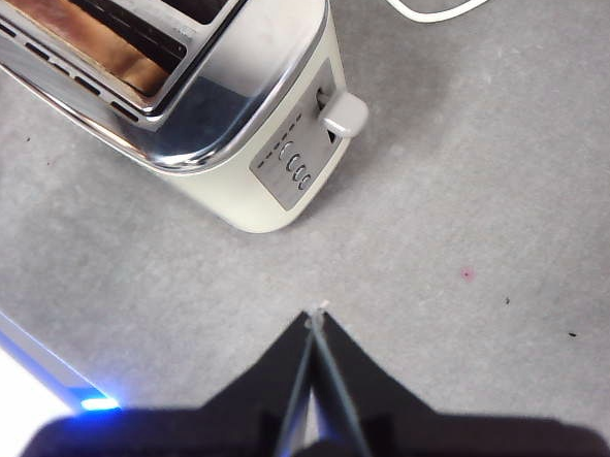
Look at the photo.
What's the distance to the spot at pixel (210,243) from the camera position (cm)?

43.4 cm

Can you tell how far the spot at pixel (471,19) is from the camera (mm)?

433 mm

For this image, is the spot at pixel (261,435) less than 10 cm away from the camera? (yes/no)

Yes

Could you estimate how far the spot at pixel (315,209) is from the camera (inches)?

16.6 in

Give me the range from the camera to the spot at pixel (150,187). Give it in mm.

459 mm

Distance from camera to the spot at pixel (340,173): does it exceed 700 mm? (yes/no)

No

